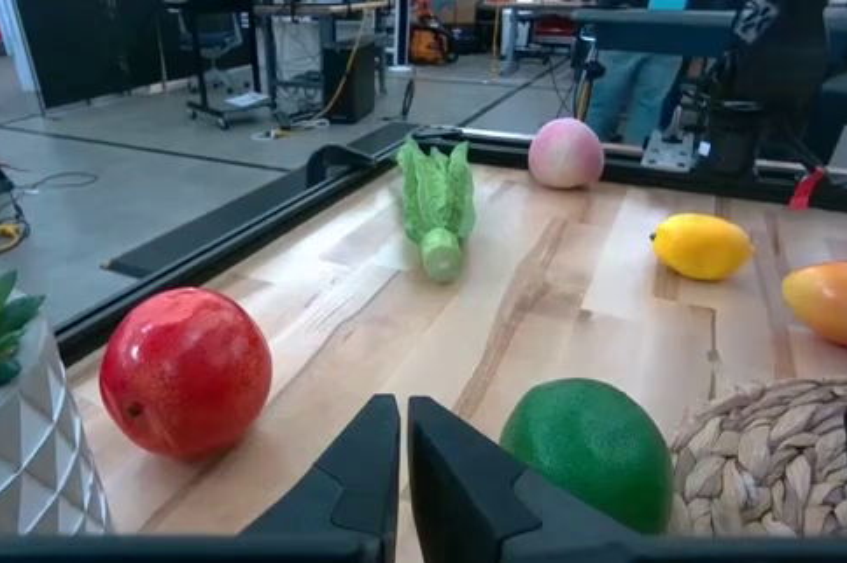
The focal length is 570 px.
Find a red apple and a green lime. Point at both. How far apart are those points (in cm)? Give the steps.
Red apple: at (189, 361), depth ≈ 25.2 cm
Green lime: at (581, 434), depth ≈ 21.3 cm
Offset across the image ≈ 16.1 cm
Depth offset = 25.2 - 21.3 = 3.9 cm
Distance = √(offset across the image² + depth offset²) = √(16.1² + 3.9²) = 16.6 cm
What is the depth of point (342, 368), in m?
0.35
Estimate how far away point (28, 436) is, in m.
0.17
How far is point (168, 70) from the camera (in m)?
5.31
